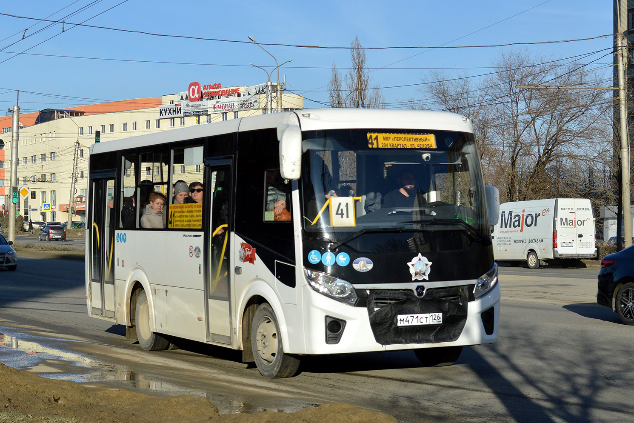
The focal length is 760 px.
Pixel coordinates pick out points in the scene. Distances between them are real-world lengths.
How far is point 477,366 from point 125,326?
7.00 m

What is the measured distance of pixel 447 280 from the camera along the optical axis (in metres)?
7.48

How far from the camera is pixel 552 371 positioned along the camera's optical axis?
8.20 meters

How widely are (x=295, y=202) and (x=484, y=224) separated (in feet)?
6.64

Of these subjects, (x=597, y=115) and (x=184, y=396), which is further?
(x=597, y=115)

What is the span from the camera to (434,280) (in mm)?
7422

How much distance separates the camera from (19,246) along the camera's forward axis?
4416cm

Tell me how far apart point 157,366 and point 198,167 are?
237 centimetres

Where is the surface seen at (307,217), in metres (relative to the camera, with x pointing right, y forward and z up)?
(-0.09, 7.25, -0.06)

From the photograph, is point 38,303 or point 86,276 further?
point 38,303

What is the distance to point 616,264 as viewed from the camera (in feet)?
41.6

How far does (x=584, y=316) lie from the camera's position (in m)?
13.7

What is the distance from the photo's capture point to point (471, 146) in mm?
8133

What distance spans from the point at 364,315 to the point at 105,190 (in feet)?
18.7

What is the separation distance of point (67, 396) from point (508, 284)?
1763cm

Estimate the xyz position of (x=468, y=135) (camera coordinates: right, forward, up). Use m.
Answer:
(1.62, 8.16, 0.81)

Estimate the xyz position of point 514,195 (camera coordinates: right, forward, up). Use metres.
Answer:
(11.50, 44.50, 0.95)

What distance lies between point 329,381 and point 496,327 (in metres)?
1.80

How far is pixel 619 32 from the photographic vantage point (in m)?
27.5

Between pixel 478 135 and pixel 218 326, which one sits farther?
pixel 478 135

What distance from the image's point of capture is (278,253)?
24.6ft

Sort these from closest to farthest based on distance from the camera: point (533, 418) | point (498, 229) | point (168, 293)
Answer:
point (533, 418), point (168, 293), point (498, 229)

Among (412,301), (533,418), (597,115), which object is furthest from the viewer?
(597,115)
